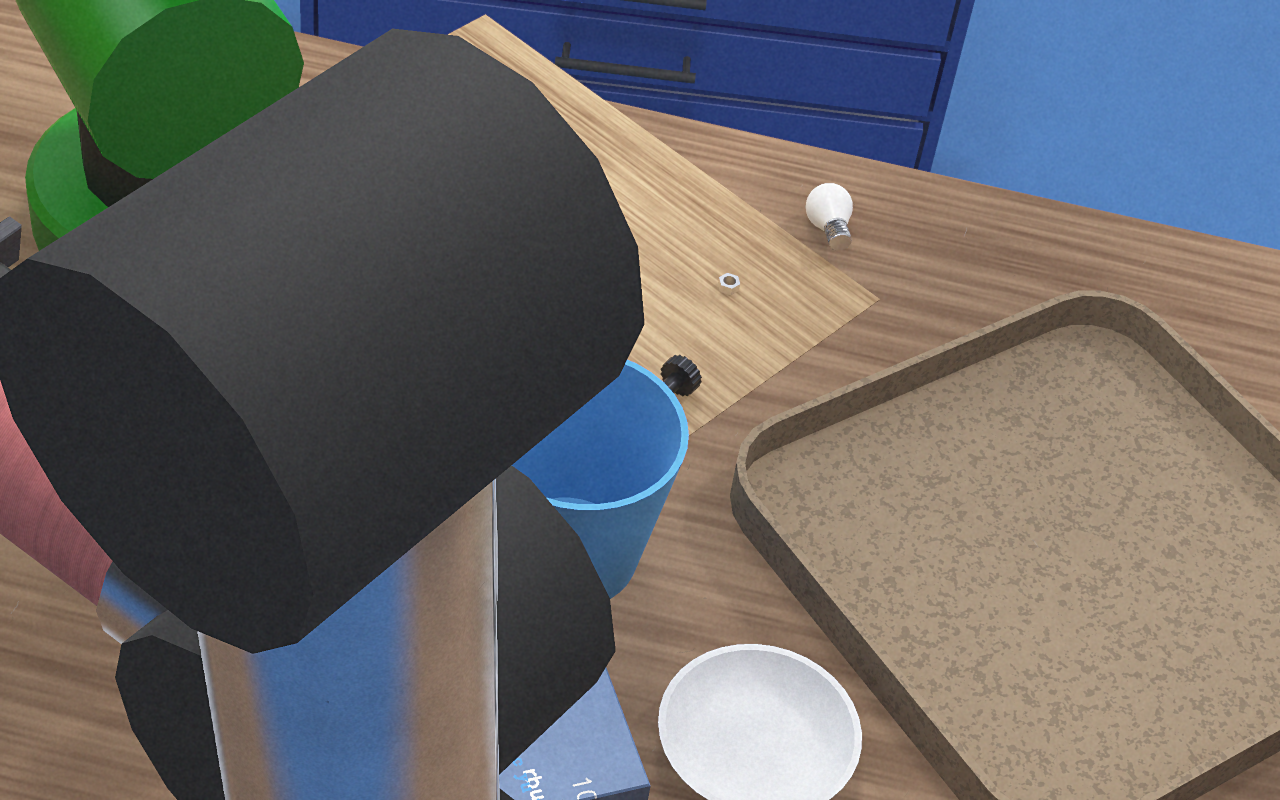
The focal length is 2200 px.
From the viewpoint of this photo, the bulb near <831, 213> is 1.108 m away.
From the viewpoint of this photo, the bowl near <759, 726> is 0.912 m away.
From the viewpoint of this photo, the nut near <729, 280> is 1.091 m away.
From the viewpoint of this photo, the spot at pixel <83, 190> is 1.042 m away.
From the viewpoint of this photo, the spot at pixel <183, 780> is 0.636 m away.
